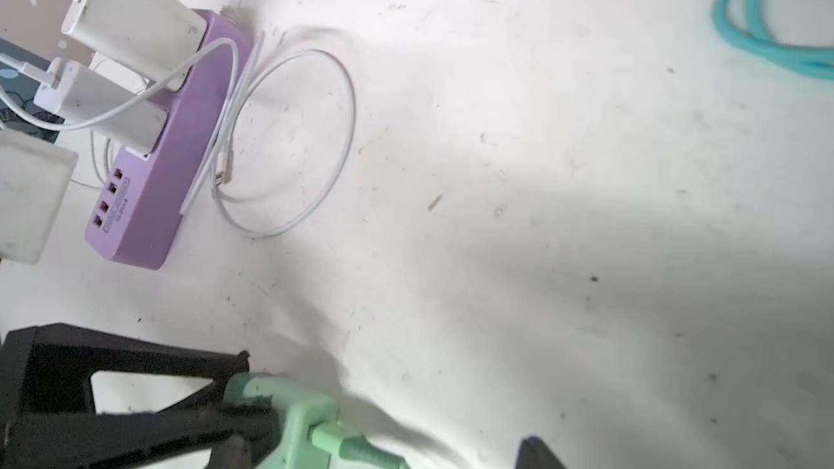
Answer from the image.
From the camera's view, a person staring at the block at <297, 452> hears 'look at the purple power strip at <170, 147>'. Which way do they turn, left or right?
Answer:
left
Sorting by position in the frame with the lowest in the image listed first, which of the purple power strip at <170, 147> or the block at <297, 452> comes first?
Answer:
the block
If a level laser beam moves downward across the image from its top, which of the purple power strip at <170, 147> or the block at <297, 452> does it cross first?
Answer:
the purple power strip
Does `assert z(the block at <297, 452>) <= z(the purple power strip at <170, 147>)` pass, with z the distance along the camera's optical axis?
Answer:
yes
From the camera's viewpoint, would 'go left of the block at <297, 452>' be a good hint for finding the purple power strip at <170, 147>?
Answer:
yes
